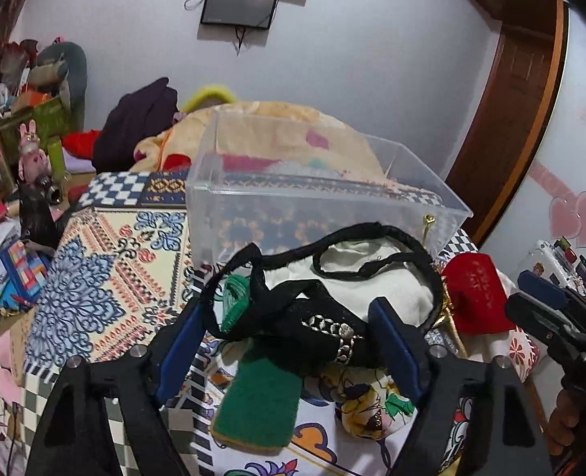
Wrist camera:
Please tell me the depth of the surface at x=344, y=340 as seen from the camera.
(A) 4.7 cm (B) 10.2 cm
B

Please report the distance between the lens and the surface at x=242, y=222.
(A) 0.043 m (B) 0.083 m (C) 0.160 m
C

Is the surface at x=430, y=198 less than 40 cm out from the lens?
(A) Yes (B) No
A

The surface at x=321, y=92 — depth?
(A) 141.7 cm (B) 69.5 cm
A

